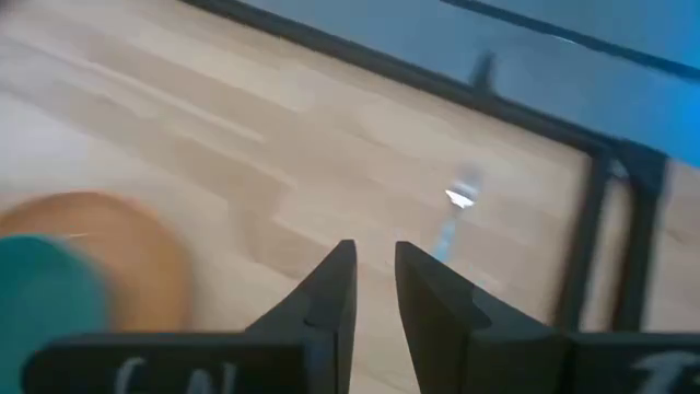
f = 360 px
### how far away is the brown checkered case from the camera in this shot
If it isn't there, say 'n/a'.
n/a

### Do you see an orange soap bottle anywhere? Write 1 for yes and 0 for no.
0

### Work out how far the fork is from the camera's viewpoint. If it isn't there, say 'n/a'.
In this image, the depth of the fork is roughly 40.7 centimetres.

